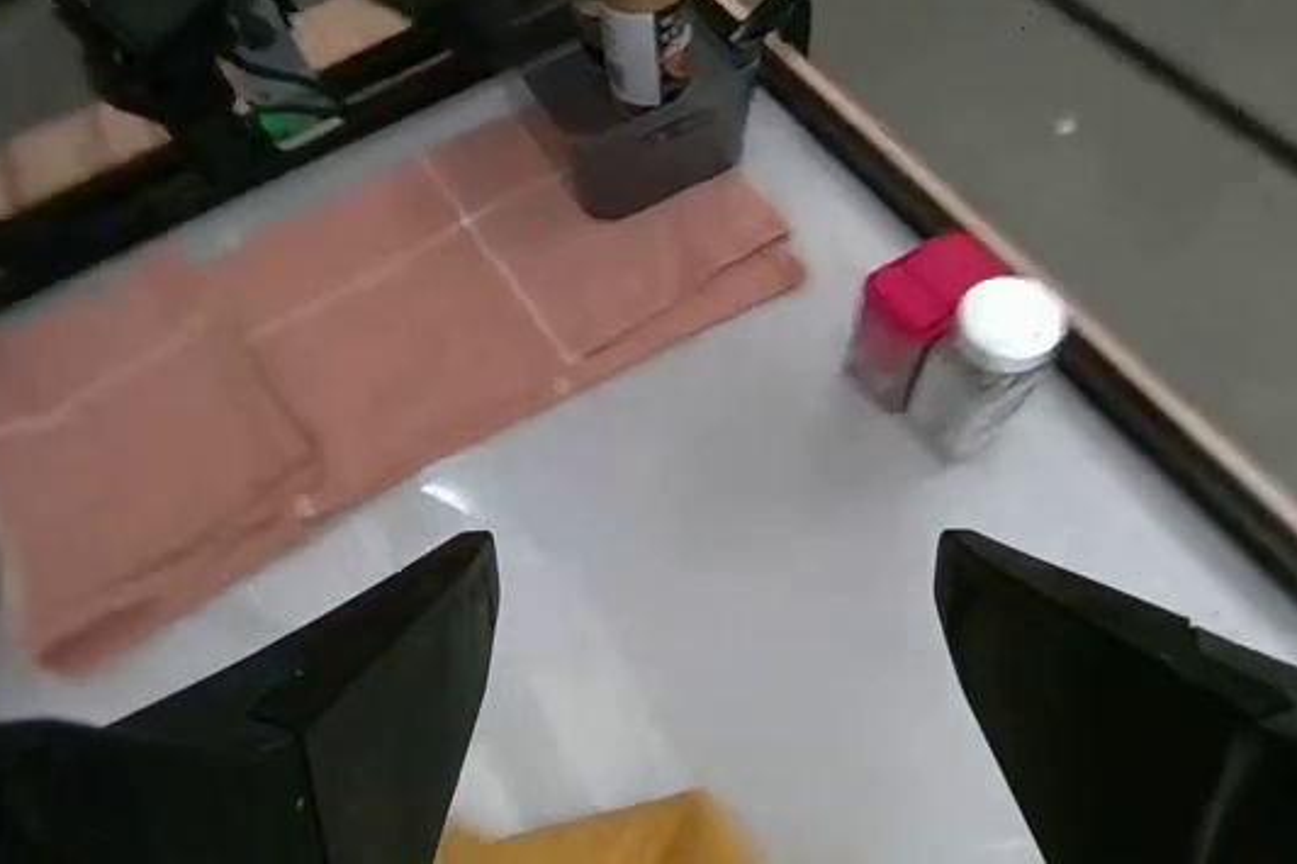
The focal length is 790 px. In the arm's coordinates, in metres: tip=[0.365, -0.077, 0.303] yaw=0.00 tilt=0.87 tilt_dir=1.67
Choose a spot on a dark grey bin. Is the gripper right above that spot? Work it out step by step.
Dark grey bin: at (648, 120)
Going straight down, the gripper lands at: (744, 781)
Gap right in the image ≈ -0.038 m
Gap up in the image ≈ 0.369 m
Image right, in the arm's axes = (cos(yaw), sin(yaw)) = (cos(0.00), sin(0.00)) = (1.000, 0.000)
Image up, in the arm's axes = (-sin(yaw), cos(yaw)) = (0.000, 1.000)
Move = gap right · image right + gap up · image up = -0.038 · (1.000, 0.000) + 0.369 · (0.000, 1.000) = (-0.038, 0.369) m
New position = tip + move = (0.365, -0.077) + (-0.038, 0.369) = (0.327, 0.292) m
Length of the move = √((-0.038)² + 0.369²) = 0.371 m
Lined up (within 0.02 m)? 0.371 ≥ 0.02, so no
